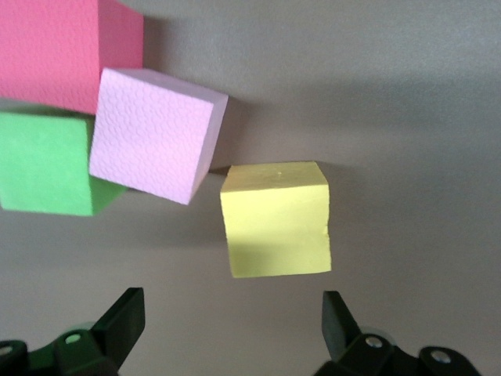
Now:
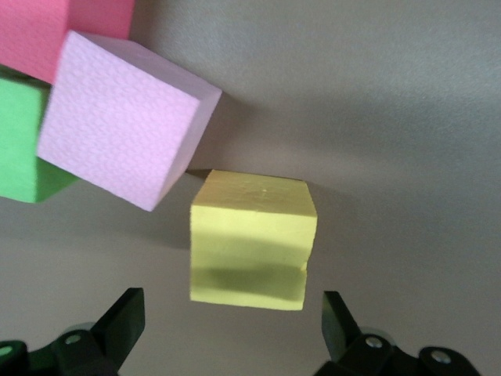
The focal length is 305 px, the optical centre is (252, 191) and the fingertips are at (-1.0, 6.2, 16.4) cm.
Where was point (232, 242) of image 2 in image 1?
[259, 219]
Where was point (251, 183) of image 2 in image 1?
[267, 170]
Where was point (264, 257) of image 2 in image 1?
[289, 228]
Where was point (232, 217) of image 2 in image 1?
[255, 196]
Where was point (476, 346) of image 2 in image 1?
out of view
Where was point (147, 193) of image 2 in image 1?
[182, 189]
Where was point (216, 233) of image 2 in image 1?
[244, 213]
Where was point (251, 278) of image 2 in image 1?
[280, 249]
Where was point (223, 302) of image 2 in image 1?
[260, 275]
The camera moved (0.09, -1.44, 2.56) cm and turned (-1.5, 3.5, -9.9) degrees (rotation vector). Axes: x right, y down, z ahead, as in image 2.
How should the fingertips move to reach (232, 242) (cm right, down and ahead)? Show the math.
In image 1: (259, 219)
Lens distortion: small
With the camera's turn undone = (259, 219) rotated by (1.5, -3.5, 9.9) degrees = (236, 210)
Shift in y = 210 - 242 = -32 px
Pixels from centre = 210 - 191 = 19 px
Depth = (focal length * move down - pixels from centre * move ahead) / shift = (305 * (-1.44) - 19 * 2.56) / (-32) = (-439.2 - 48.64) / (-32) = -487.84 / (-32) = 15.2 cm
Right of the camera = (x - centre x) * depth / focal length = (232 - 252) * 15.2 / 305 = -1.0 cm
Down from the camera = (y - centre y) * depth / focal length = (242 - 191) * 15.2 / 305 = 2.5 cm
Offset = (right, down, depth) - fingertips = (-1.0, 2.5, 15.2) - (-1.0, 6.2, 16.4) = (0.0, -3.7, -1.2) cm
Would the fingertips close on that exact spot? no
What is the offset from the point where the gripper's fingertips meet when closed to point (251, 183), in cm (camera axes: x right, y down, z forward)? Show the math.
In image 1: (267, 170)
Lens distortion: small
With the camera's turn undone = (267, 170) rotated by (1.5, -3.5, 9.9) degrees = (253, 163)
Shift in y = 163 - 183 = -20 px
Pixels from centre = 163 - 191 = -28 px
Depth = (focal length * move down - pixels from centre * move ahead) / shift = (305 * (-1.44) - (-28) * 2.56) / (-20) = (-439.2 - (-71.68)) / (-20) = -367.52 / (-20) = 18.4 cm
Right of the camera = (x - centre x) * depth / focal length = (251 - 252) * 18.4 / 305 = -0.1 cm
Down from the camera = (y - centre y) * depth / focal length = (183 - 191) * 18.4 / 305 = -0.5 cm
Offset = (right, down, depth) - fingertips = (-0.1, -0.5, 18.4) - (-1.0, 6.2, 16.4) = (0.9, -6.7, 2.0) cm
Would the fingertips close on that exact spot? no
